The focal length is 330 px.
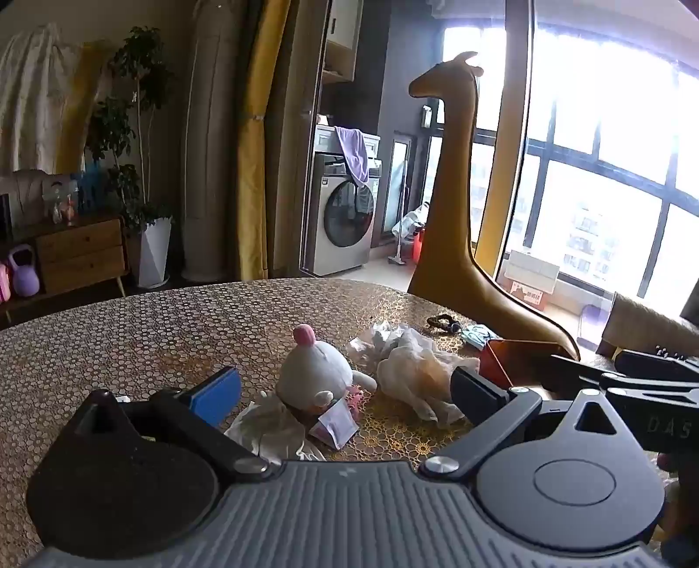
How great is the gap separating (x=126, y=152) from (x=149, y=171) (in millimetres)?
189

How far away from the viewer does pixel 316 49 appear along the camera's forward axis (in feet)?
4.463

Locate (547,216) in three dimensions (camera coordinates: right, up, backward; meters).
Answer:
(1.570, 0.581, -2.162)

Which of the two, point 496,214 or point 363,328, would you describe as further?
point 496,214

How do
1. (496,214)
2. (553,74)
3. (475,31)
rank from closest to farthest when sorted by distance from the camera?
(496,214) → (553,74) → (475,31)

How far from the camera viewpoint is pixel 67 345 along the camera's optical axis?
16.58 inches

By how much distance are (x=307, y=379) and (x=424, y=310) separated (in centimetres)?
42.3

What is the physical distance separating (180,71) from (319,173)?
1.039 metres

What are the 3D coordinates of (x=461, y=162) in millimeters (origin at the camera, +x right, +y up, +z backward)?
(348, 386, -891)

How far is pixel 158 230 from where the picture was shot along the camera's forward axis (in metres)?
1.531

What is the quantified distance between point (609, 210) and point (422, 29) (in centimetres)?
209.9

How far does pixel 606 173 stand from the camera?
1.725m

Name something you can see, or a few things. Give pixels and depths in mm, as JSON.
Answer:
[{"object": "worktop", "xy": [131, 332], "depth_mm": 501}, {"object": "soft toy", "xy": [317, 374], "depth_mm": 377}]

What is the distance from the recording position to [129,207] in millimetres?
1390

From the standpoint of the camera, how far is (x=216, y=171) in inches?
61.86

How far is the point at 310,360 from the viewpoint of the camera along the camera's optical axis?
0.386 m

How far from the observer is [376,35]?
1.898 m

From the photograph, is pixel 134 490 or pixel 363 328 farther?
pixel 363 328
